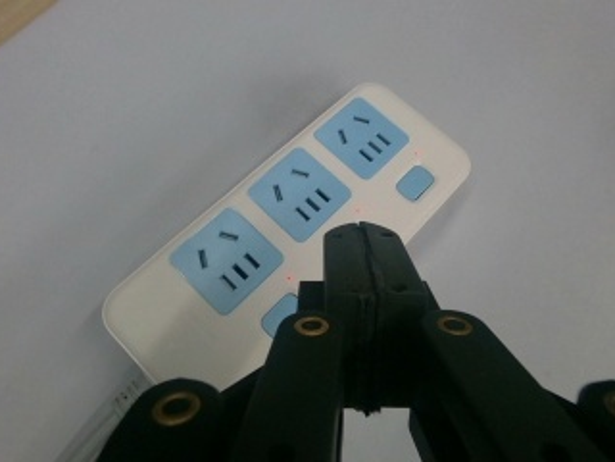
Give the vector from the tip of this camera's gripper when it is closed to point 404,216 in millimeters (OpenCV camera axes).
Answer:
(29, -13, 70)

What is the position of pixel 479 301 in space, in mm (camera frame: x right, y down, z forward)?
(84, 34, 200)

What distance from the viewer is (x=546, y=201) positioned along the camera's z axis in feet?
0.735

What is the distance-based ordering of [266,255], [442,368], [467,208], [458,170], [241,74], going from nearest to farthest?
[442,368] → [266,255] → [458,170] → [467,208] → [241,74]

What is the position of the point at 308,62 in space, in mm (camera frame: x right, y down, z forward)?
(1, -100, 246)

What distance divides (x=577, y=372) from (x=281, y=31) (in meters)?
0.244

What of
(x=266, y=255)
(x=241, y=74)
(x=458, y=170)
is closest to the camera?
(x=266, y=255)

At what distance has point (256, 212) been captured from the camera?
0.579 feet

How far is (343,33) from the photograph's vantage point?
25.6 cm

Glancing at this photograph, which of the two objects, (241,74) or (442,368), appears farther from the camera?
(241,74)

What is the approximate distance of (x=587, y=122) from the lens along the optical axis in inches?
9.73

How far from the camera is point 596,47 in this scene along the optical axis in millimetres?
271

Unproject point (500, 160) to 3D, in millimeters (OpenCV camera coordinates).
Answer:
(109, -40, 231)

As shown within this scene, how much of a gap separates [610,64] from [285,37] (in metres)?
0.213

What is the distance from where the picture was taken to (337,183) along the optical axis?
0.184 m

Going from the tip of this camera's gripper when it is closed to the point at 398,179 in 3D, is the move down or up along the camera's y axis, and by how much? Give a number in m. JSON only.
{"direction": "up", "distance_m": 0.030}

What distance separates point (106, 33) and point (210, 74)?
6.6cm

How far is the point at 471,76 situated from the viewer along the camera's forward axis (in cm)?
25.2

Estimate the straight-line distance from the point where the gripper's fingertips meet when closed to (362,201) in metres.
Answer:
0.074

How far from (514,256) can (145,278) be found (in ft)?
0.576

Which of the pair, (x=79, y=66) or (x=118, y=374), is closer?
(x=118, y=374)

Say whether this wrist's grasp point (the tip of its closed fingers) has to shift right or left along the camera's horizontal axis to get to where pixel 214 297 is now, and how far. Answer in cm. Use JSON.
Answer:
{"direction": "left", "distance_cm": 4.9}

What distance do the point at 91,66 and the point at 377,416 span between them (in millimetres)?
234

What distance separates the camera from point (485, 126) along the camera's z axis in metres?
0.239

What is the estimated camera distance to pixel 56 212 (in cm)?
20.0

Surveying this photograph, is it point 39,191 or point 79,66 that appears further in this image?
point 79,66
